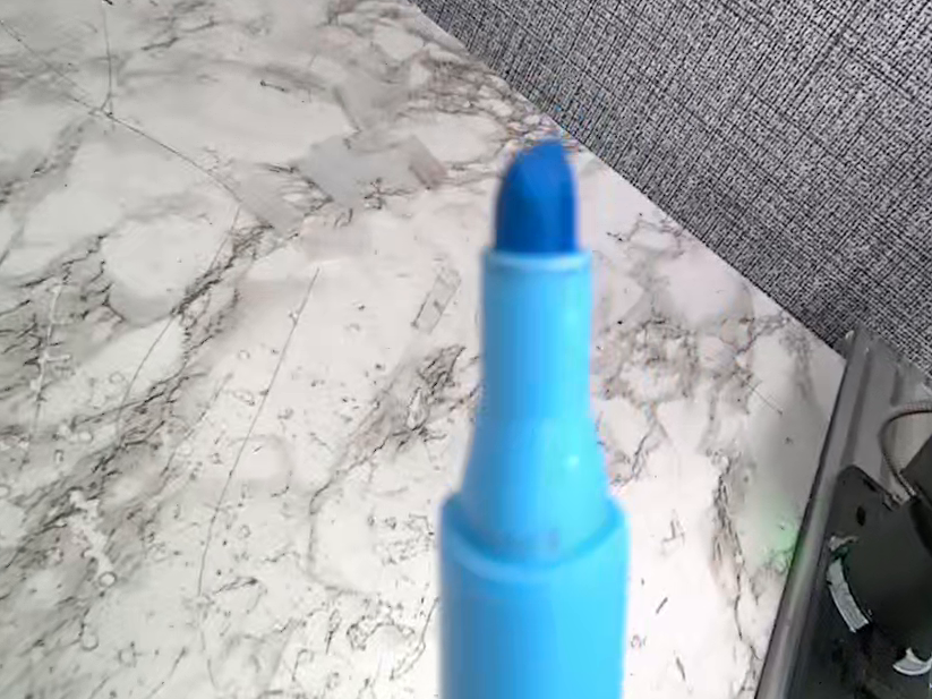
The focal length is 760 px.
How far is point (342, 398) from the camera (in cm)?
35.5
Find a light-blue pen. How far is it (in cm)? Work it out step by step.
Position in the image: (532, 517)
Opposite edges: (440, 560), (627, 561)
Size in pixels = sqrt((627 - 440)**2 + (561 - 560)**2) = 187 px
Actual size ~ 1.4 cm
Depth = focal length * actual size / size in pixels = 760 * 1.4 / 187 = 5.7 cm
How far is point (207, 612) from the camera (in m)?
0.27
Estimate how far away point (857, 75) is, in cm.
60.8
